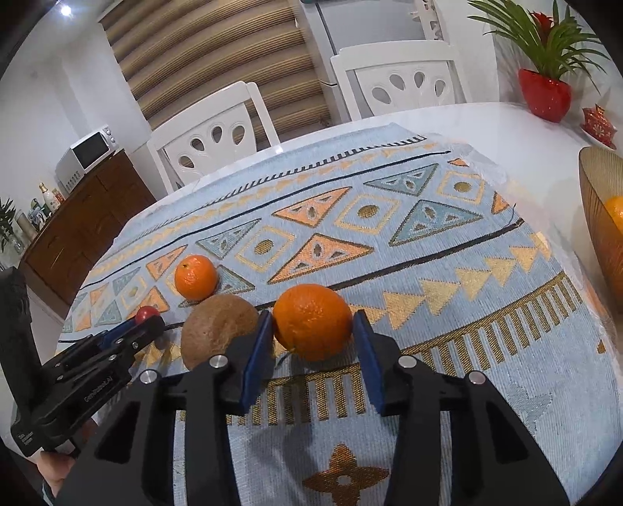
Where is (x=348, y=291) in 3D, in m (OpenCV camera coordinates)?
(0.025, 0.024, 0.163)

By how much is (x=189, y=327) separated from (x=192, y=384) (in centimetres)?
6.6

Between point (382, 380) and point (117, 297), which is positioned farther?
point (117, 297)

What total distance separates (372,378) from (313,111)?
1.71 metres

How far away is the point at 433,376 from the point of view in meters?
0.07

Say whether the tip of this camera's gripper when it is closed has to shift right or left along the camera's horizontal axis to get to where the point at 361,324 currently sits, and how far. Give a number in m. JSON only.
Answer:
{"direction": "right", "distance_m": 0.021}

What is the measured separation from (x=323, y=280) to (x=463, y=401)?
0.13m

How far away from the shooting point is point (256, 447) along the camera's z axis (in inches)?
4.21

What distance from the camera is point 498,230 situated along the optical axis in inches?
5.84

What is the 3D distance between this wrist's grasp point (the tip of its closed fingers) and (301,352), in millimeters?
20

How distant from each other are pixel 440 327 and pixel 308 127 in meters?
1.68

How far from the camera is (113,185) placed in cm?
115.2

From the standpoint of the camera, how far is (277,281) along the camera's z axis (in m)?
0.19

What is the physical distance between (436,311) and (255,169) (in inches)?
13.84

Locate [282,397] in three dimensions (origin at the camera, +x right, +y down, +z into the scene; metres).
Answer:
(-0.017, 0.085, 0.127)

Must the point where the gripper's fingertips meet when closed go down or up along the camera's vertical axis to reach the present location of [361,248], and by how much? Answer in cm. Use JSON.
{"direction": "up", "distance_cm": 4.3}

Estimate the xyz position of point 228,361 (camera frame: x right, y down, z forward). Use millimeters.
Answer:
(-29, 37, 76)

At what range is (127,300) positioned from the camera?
24.4 centimetres

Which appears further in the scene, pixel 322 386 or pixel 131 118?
pixel 131 118

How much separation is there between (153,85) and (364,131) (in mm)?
1759

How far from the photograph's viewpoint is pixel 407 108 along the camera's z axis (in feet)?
1.58

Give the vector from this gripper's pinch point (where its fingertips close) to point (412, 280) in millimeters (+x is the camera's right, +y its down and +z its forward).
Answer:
(67, -20, 22)

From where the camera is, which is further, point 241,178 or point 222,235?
point 241,178

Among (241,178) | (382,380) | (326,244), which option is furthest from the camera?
(241,178)

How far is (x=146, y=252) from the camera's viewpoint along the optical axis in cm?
30.0

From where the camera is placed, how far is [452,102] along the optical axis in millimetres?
463

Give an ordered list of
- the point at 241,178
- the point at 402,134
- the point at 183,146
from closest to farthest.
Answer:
1. the point at 402,134
2. the point at 241,178
3. the point at 183,146
